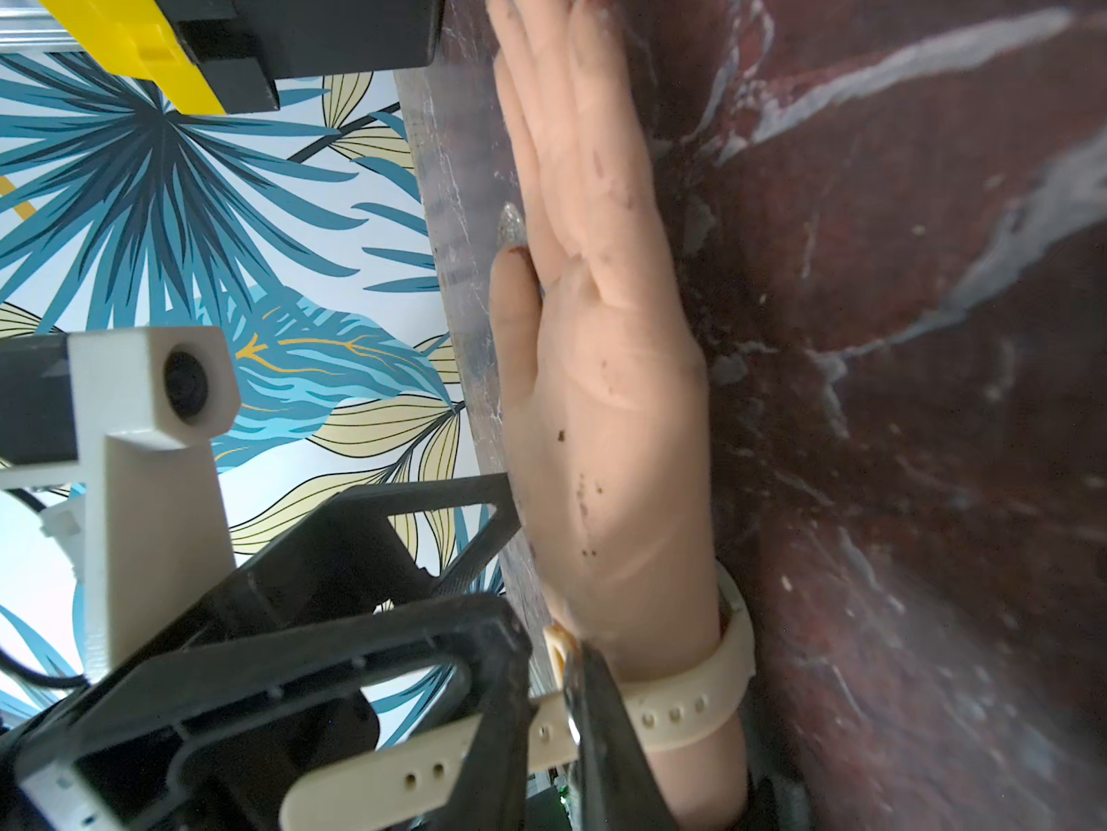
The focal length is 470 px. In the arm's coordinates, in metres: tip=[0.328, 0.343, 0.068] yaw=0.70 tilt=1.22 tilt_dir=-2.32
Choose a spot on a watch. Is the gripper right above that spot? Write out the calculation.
Watch: pixel (685, 708)
Going straight down, the gripper lands at: (648, 638)
Offset right in the picture ≈ 0.010 m
Offset up in the picture ≈ -0.011 m
Picture right, in the arm's axes = (cos(yaw), sin(yaw)) = (cos(0.70), sin(0.70)) = (0.765, 0.644)
Picture up, in the arm's axes = (-sin(yaw), cos(yaw)) = (-0.644, 0.765)
Move = offset right * picture right + offset up * picture up = 0.010 * (0.765, 0.644) + (-0.011) * (-0.644, 0.765) = (0.015, -0.002) m
Target = tip + move = (0.328, 0.343) + (0.015, -0.002) = (0.343, 0.341) m
Distance to move = sqrt(0.015^2 + (-0.002)^2) = 0.015 m
Lined up (within 0.02 m)? 0.015 < 0.02, so yes
